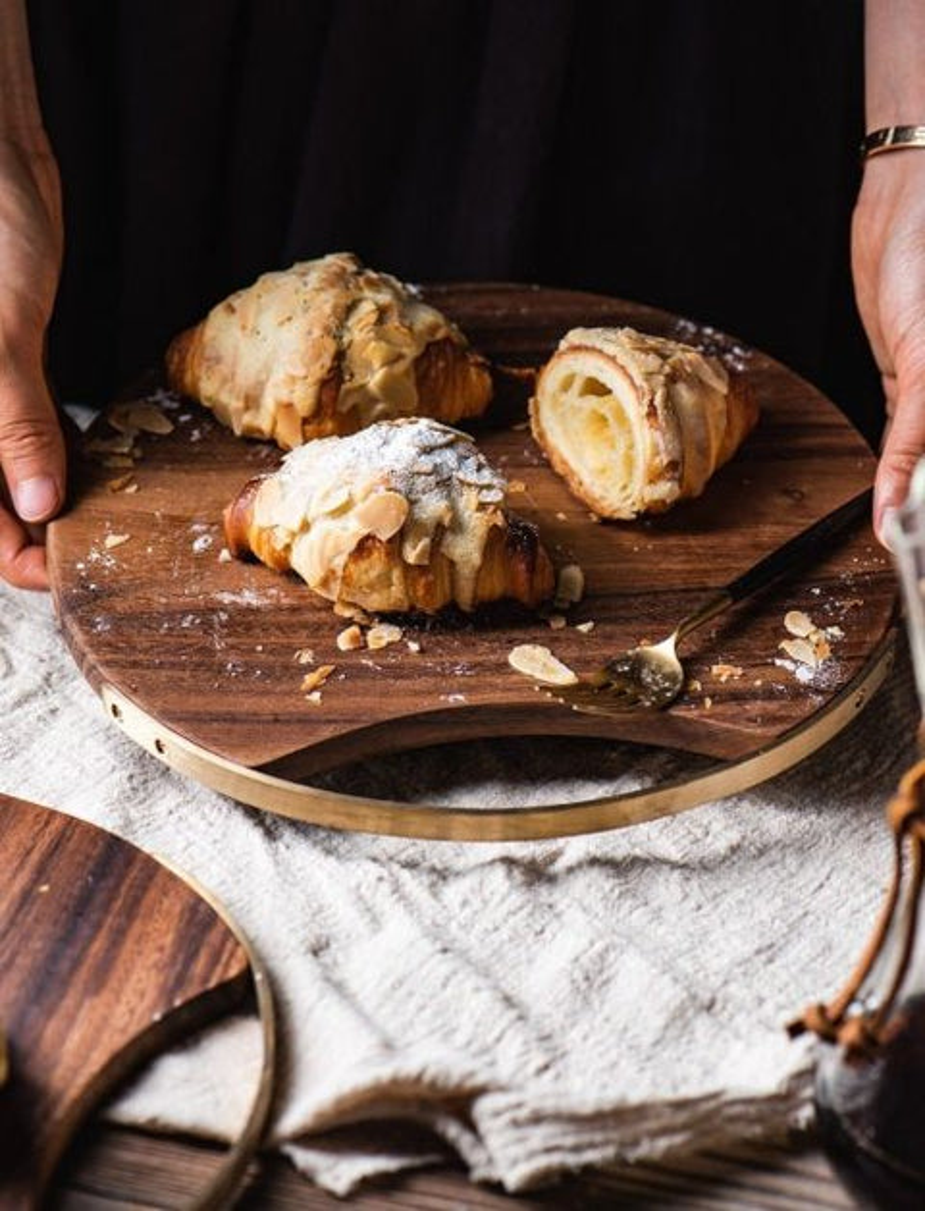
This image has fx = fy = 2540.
Longest side of the round wooden serving board at pixel 459,668 — how long?
a: 8.6 in
b: 12.2 in
b

